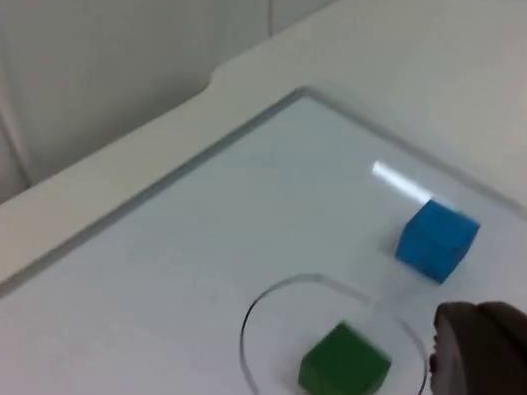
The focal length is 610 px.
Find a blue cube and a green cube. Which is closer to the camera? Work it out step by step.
Blue cube: at (436, 238), depth ≈ 53.2 cm
Green cube: at (345, 368), depth ≈ 45.1 cm
Depths: 45.1 < 53.2
Answer: green cube
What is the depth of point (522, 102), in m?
0.747
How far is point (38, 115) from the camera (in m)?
0.649
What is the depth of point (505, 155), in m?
0.682
